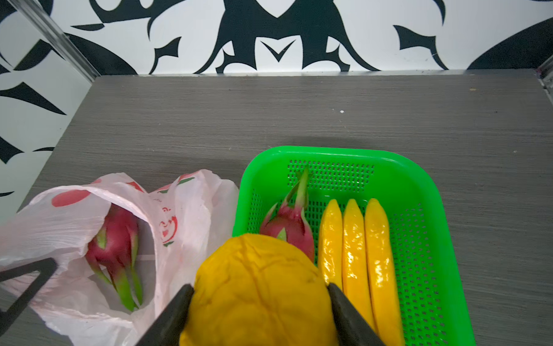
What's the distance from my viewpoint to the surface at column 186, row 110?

51.2 cm.

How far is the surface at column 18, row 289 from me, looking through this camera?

20.8 cm.

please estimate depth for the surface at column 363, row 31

47.9 cm.

